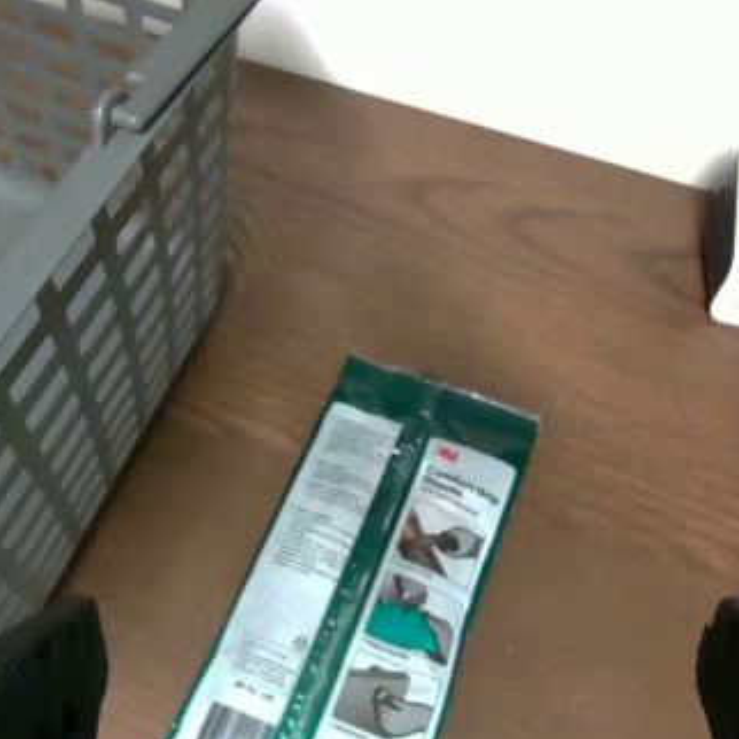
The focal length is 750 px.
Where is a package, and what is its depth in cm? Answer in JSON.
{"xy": [324, 691], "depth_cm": 40.7}
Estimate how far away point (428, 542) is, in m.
0.456
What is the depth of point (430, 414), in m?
0.507
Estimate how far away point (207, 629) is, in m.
0.429
